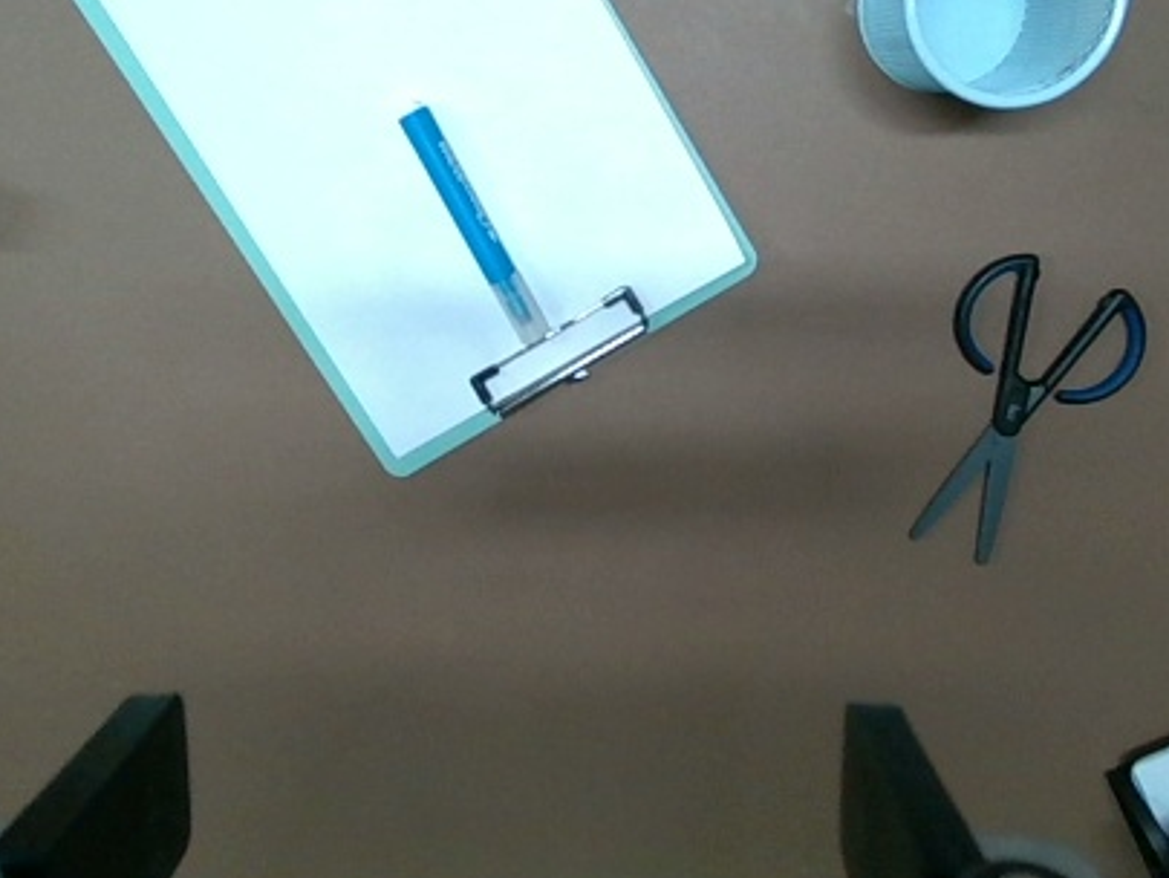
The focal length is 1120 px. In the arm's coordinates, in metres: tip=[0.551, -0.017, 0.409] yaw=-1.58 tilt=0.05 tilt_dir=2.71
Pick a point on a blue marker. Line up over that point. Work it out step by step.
Blue marker: pixel (422, 131)
Going straight down, the gripper lands at: (586, 310)
Error right in the picture ≈ -0.078 m
Error up in the picture ≈ 0.090 m
Picture right, in the arm's axes = (cos(yaw), sin(yaw)) = (cos(-1.58), sin(-1.58)) = (-0.009, -1.000)
Picture up, in the arm's axes = (-sin(yaw), cos(yaw)) = (1.000, -0.009)
Move = error right × picture right + error up × picture up = -0.078 × (-0.009, -1.000) + 0.090 × (1.000, -0.009) = (0.091, 0.077) m
Target = tip + move = (0.551, -0.017) + (0.091, 0.077) = (0.642, 0.060) m
Distance to move = √(0.091² + 0.077²) = 0.119 m
Lined up before the move (within 0.02 m)? 0.119 ≥ 0.02, so no
